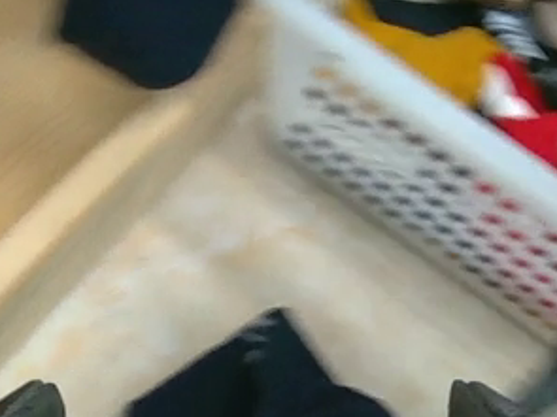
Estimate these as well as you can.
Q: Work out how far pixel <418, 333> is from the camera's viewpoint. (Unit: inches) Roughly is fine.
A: 14 inches
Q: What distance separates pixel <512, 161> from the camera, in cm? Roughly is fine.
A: 27 centimeters
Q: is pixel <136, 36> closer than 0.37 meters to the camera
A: yes
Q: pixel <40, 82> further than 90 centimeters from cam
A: no
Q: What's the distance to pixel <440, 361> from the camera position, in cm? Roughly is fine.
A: 34 centimeters
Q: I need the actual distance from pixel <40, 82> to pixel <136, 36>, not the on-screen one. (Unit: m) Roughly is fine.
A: 0.12 meters
